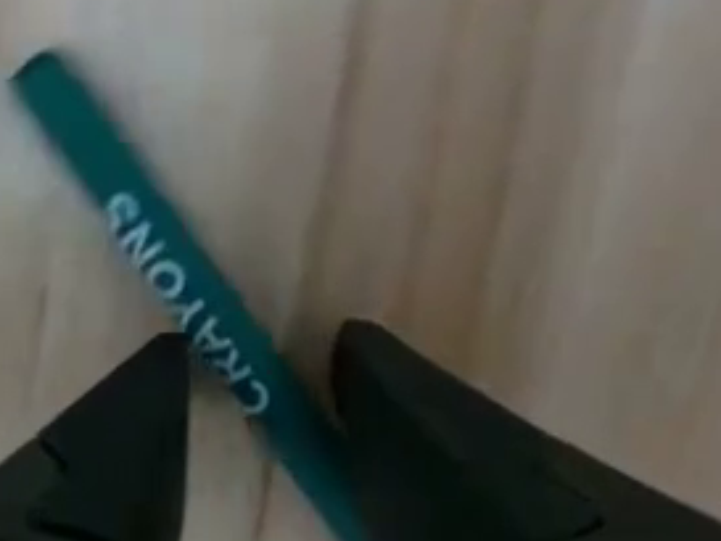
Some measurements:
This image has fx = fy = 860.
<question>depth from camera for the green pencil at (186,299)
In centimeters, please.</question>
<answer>approx. 9.5 centimeters</answer>
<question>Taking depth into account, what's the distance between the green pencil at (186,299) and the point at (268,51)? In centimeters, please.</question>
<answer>approx. 2.9 centimeters</answer>
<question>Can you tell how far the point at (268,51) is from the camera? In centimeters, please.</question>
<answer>approx. 9.2 centimeters</answer>
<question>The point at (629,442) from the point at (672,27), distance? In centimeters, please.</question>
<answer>approx. 4.7 centimeters</answer>
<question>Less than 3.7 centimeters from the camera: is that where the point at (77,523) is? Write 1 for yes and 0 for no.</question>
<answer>0</answer>
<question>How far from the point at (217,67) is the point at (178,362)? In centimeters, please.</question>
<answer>approx. 3.3 centimeters</answer>
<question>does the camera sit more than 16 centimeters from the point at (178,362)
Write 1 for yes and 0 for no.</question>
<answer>0</answer>
